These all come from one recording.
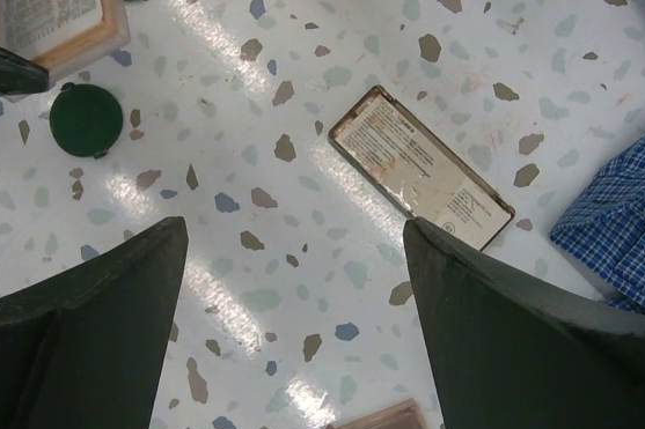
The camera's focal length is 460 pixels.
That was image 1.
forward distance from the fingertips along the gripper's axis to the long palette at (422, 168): 4.7 inches
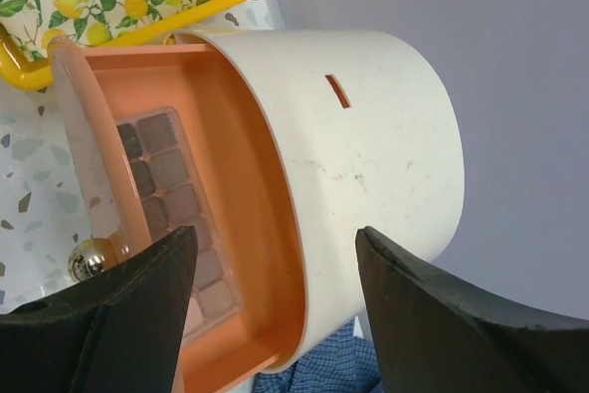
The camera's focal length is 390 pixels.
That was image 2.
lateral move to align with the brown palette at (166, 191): left by 2.4 inches
